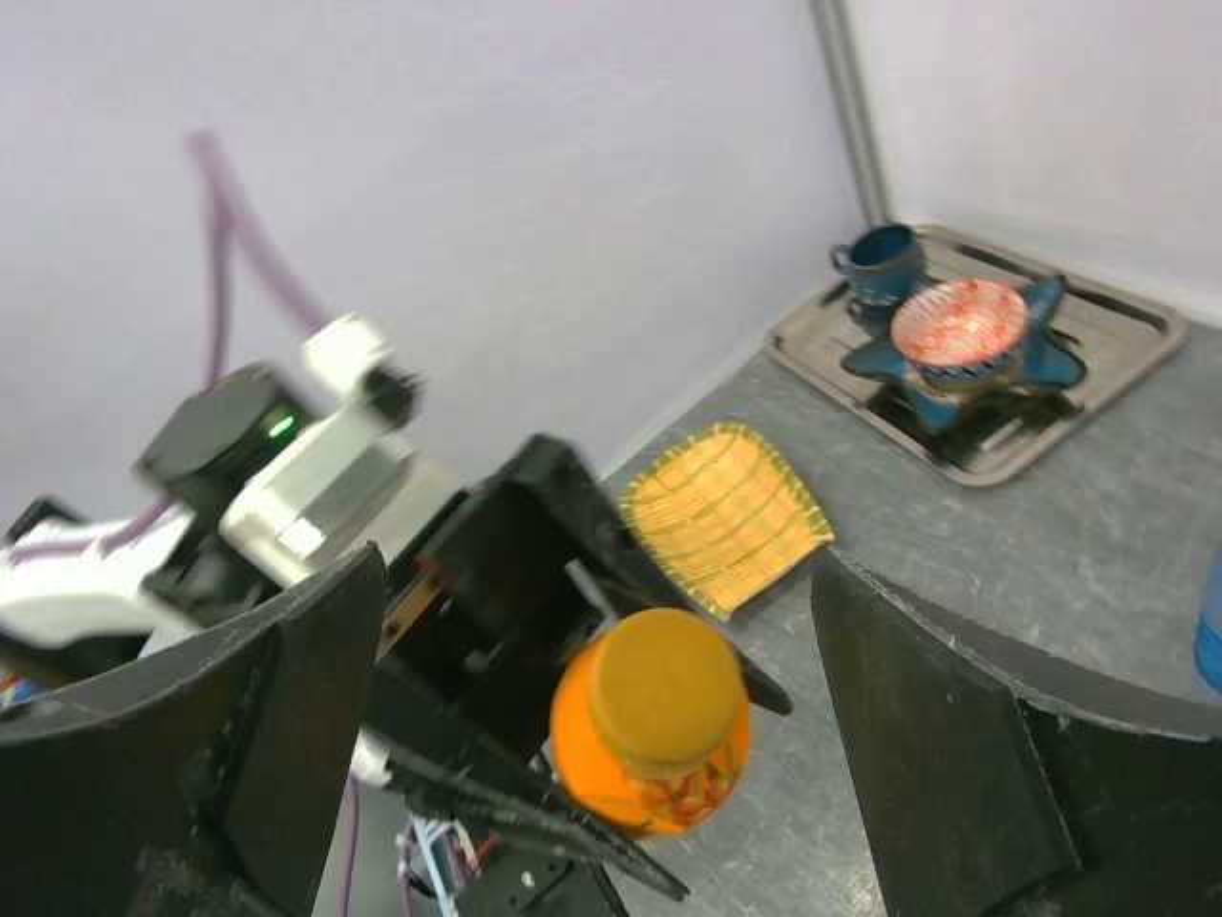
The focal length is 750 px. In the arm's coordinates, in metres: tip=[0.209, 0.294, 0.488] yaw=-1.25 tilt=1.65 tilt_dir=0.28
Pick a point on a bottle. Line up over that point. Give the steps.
Bottle: at (652, 711)
Where the gripper would land: (708, 702)
Offset right in the image ≈ -0.013 m
Offset up in the image ≈ -0.002 m
Image right, in the arm's axes = (cos(yaw), sin(yaw)) = (cos(-1.25), sin(-1.25)) = (0.315, -0.949)
Image up, in the arm's axes = (-sin(yaw), cos(yaw)) = (0.949, 0.315)
Move = offset right × image right + offset up × image up = -0.013 × (0.315, -0.949) + (-0.002) × (0.949, 0.315) = (-0.006, 0.012) m
Goal = tip + move = (0.209, 0.294) + (-0.006, 0.012) = (0.203, 0.306) m
Distance to move = √((-0.006)² + 0.012²) = 0.013 m
Lined up before the move (within 0.02 m)? 0.013 < 0.02, so yes
